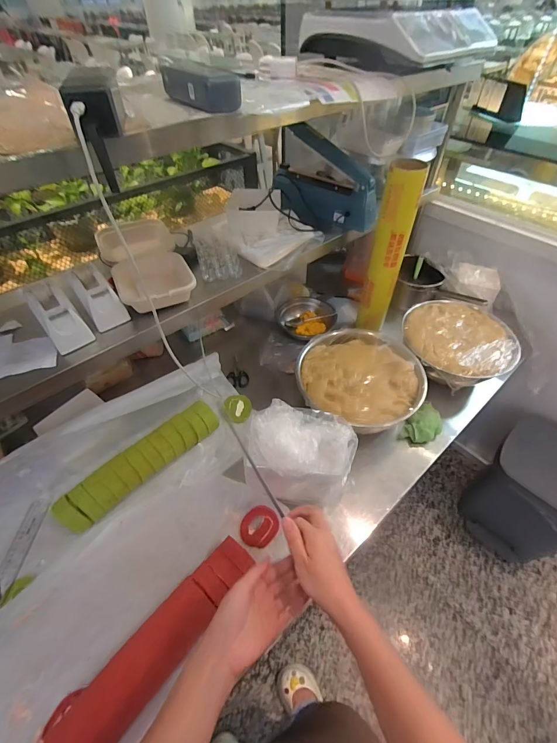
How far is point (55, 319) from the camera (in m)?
0.57
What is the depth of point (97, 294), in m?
0.60
